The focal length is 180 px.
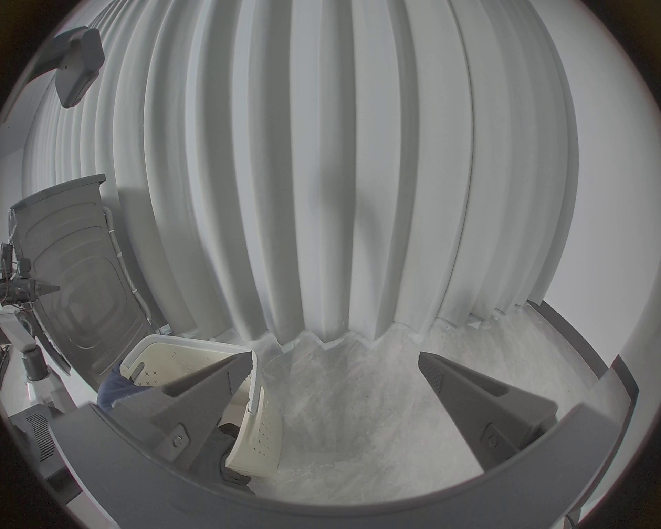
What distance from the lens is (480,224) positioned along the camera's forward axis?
0.576 metres

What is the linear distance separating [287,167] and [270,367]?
75.2 cm

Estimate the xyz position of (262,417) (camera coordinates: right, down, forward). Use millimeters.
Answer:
(-142, 320, 289)

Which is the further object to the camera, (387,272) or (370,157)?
(387,272)

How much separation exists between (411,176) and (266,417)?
78.2 centimetres

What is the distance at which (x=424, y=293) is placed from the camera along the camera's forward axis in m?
0.694

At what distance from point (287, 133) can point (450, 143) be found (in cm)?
51.7

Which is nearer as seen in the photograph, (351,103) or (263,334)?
(351,103)

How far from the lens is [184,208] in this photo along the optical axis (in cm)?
54.5

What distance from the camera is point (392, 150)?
1.451 ft

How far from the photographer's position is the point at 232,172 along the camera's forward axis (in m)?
0.507

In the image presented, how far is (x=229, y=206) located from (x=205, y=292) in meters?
0.410

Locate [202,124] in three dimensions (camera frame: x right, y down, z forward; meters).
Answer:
(-0.382, -0.416, 0.376)

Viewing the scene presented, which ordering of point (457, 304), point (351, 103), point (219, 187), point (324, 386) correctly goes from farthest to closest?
point (457, 304)
point (324, 386)
point (219, 187)
point (351, 103)

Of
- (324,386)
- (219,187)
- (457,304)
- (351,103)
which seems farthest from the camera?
(457,304)

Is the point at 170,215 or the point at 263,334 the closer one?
the point at 170,215

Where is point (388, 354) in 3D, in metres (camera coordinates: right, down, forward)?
(0.247, 0.391, 0.706)

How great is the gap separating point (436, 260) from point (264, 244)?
0.611 m

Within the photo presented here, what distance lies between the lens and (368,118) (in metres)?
0.439

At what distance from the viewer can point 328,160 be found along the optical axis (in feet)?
1.512

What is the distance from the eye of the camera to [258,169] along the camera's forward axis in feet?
1.476

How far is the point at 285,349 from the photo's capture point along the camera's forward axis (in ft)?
2.459

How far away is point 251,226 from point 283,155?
0.243 meters
